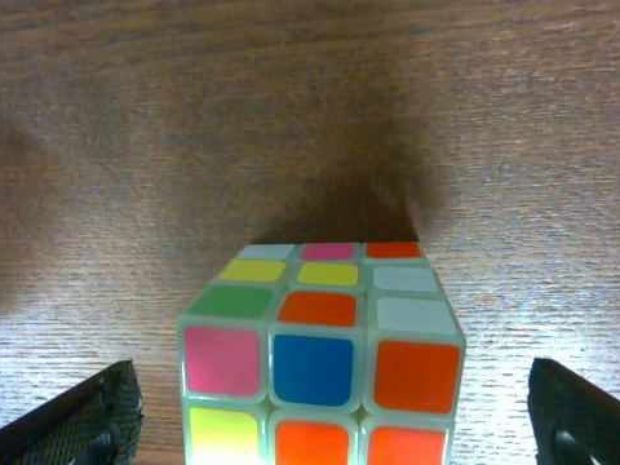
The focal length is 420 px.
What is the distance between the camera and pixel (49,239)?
Around 14.7 centimeters.
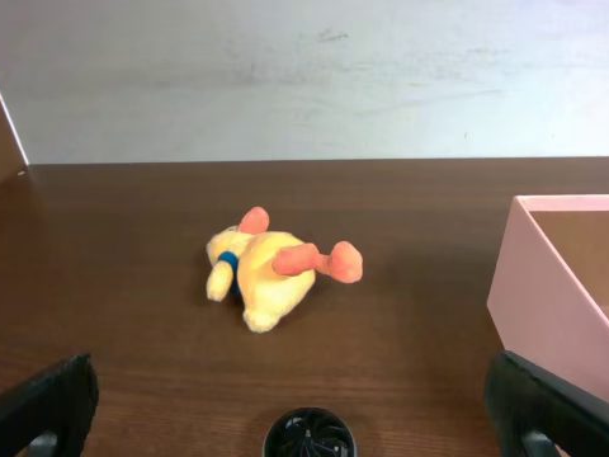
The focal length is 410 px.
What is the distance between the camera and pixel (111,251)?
Around 44.2 centimeters.
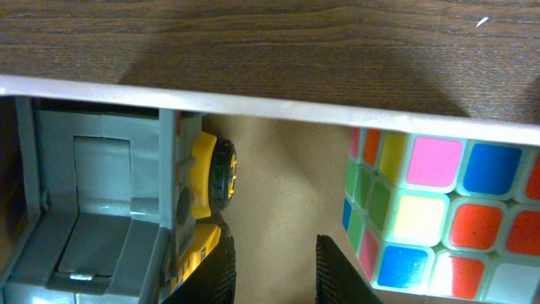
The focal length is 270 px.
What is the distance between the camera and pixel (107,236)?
Around 8.5 centimeters.
